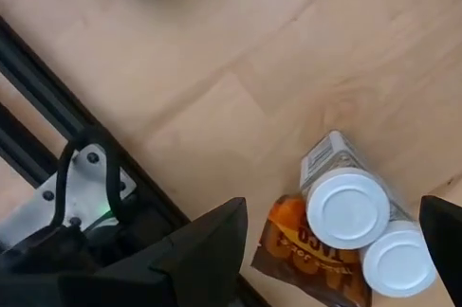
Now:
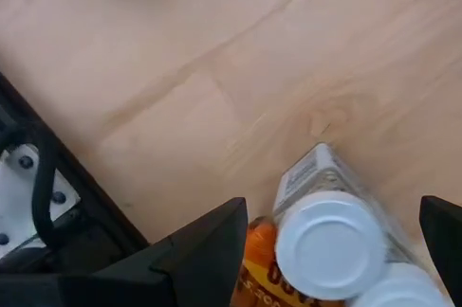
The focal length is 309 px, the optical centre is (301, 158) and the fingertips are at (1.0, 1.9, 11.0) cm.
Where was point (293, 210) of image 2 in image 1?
[317, 184]
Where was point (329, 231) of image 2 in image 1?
[346, 197]
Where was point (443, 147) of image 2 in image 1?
[436, 129]
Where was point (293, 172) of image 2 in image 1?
[313, 156]
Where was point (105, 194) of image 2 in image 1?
[154, 183]
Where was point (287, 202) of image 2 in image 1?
[311, 178]
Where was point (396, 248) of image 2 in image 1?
[397, 211]
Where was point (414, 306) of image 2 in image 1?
[411, 251]
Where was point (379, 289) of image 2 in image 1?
[385, 240]
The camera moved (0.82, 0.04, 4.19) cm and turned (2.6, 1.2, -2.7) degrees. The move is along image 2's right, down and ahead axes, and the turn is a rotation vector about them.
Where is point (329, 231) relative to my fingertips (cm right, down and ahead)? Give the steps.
Same point in image 1: (346, 197)
Lens distortion: small
With the camera's turn undone = (346, 197) rotated by (-2.6, -1.2, 2.7) degrees = (337, 213)
Parallax in y = 213 - 231 = -18 px
Pixels from centre = 213 - 158 = 55 px
Depth = (focal length · move down - pixels from centre · move ahead) / parallax = (309 · 0.04 - 55 · 4.19) / (-18) = (12.36 - 230.45) / (-18) = -218.09 / (-18) = 12.1 cm
Right of the camera = (x - centre x) · depth / focal length = (329 - 301) · 12.1 / 309 = 1.1 cm
Down from the camera = (y - centre y) · depth / focal length = (231 - 158) · 12.1 / 309 = 2.9 cm
Offset = (right, down, depth) - fingertips = (1.1, 2.9, 12.1) - (1.0, 1.9, 11.0) = (0.1, 1.0, 1.1) cm
Between the fingers? maybe
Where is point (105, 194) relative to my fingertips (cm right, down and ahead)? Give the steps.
Same point in image 1: (154, 183)
Lens distortion: small
With the camera's turn undone = (154, 183) rotated by (-2.6, -1.2, 2.7) degrees = (144, 190)
Parallax in x = 144 - 105 = 39 px
Pixels from centre = 144 - 301 = -157 px
Depth = (focal length · move right - pixels from centre · move ahead) / parallax = (309 · 0.82 - (-157) · 4.19) / 39 = (253.38 - (-657.83)) / 39 = 911.21 / 39 = 23.4 cm
Right of the camera ≈ -15.0 cm
Down from the camera ≈ 2.8 cm
Offset = (right, down, depth) - fingertips = (-15.0, 2.8, 23.4) - (1.0, 1.9, 11.0) = (-16.0, 0.9, 12.4) cm
Between the fingers? no
